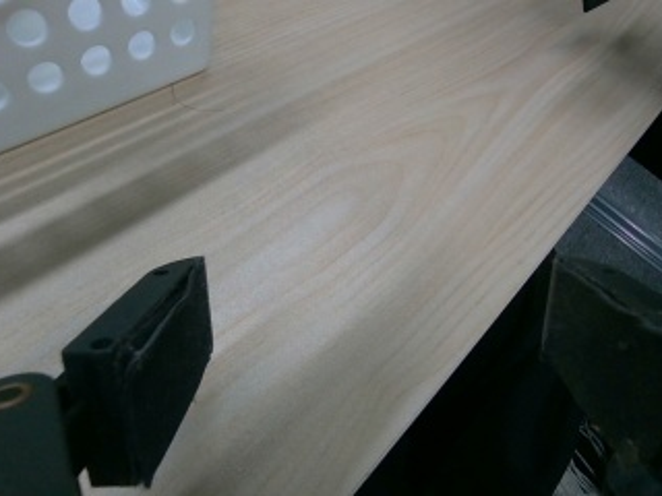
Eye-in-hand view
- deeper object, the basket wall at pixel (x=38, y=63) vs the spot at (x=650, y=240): The spot at (x=650, y=240).
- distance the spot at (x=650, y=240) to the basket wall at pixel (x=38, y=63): 51.1 in.
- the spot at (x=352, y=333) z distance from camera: 5.2 in.
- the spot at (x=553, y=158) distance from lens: 7.7 in.
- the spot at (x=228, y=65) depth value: 7.0 in.
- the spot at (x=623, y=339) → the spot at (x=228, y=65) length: 6.4 in.
